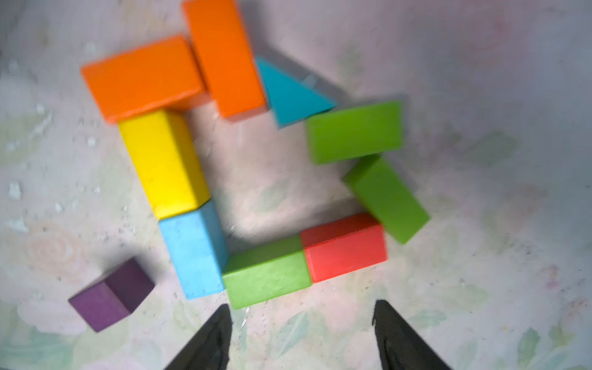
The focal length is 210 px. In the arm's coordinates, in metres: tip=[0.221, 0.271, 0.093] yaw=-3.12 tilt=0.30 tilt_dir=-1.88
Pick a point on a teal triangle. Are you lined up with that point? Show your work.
Teal triangle: pixel (294, 102)
Going straight down, the gripper lands at: (289, 244)
Gap right in the picture ≈ 0.003 m
Gap up in the picture ≈ 0.093 m
Picture right, in the arm's axes = (cos(yaw), sin(yaw)) = (cos(-3.12), sin(-3.12)) = (-1.000, -0.022)
Picture up, in the arm's axes = (-sin(yaw), cos(yaw)) = (0.022, -1.000)
Move = gap right · picture right + gap up · picture up = 0.003 · (-1.000, -0.022) + 0.093 · (0.022, -1.000) = (-0.001, -0.093) m
Target = tip + move = (0.221, 0.271) + (-0.001, -0.093) = (0.220, 0.178) m
Distance to move = √((-0.001)² + (-0.093)²) = 0.093 m
Lined up (within 0.02 m)? 0.093 ≥ 0.02, so no
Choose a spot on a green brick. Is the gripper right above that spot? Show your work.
Green brick: pixel (266, 273)
Going straight down, the gripper lands at: (289, 244)
Gap right in the picture ≈ -0.017 m
Gap up in the picture ≈ -0.017 m
Picture right, in the arm's axes = (cos(yaw), sin(yaw)) = (cos(-3.12), sin(-3.12)) = (-1.000, -0.022)
Picture up, in the arm's axes = (-sin(yaw), cos(yaw)) = (0.022, -1.000)
Move = gap right · picture right + gap up · picture up = -0.017 · (-1.000, -0.022) + (-0.017) · (0.022, -1.000) = (0.017, 0.017) m
Target = tip + move = (0.221, 0.271) + (0.017, 0.017) = (0.238, 0.288) m
Distance to move = √(0.017² + 0.017²) = 0.024 m
Lined up (within 0.02 m)? 0.024 ≥ 0.02, so no
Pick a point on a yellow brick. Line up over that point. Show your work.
Yellow brick: pixel (157, 137)
Going straight down, the gripper lands at: (289, 244)
Gap right in the picture ≈ -0.079 m
Gap up in the picture ≈ 0.072 m
Picture right, in the arm's axes = (cos(yaw), sin(yaw)) = (cos(-3.12), sin(-3.12)) = (-1.000, -0.022)
Picture up, in the arm's axes = (-sin(yaw), cos(yaw)) = (0.022, -1.000)
Move = gap right · picture right + gap up · picture up = -0.079 · (-1.000, -0.022) + 0.072 · (0.022, -1.000) = (0.081, -0.070) m
Target = tip + move = (0.221, 0.271) + (0.081, -0.070) = (0.302, 0.201) m
Distance to move = √(0.081² + (-0.070)²) = 0.107 m
Lined up before moving (within 0.02 m)? 0.107 ≥ 0.02, so no
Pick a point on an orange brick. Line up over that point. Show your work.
Orange brick: pixel (149, 79)
Going straight down, the gripper lands at: (289, 244)
Gap right in the picture ≈ -0.081 m
Gap up in the picture ≈ 0.103 m
Picture right, in the arm's axes = (cos(yaw), sin(yaw)) = (cos(-3.12), sin(-3.12)) = (-1.000, -0.022)
Picture up, in the arm's axes = (-sin(yaw), cos(yaw)) = (0.022, -1.000)
Move = gap right · picture right + gap up · picture up = -0.081 · (-1.000, -0.022) + 0.103 · (0.022, -1.000) = (0.083, -0.101) m
Target = tip + move = (0.221, 0.271) + (0.083, -0.101) = (0.304, 0.170) m
Distance to move = √(0.083² + (-0.101)²) = 0.131 m
Lined up before moving (within 0.02 m)? 0.131 ≥ 0.02, so no
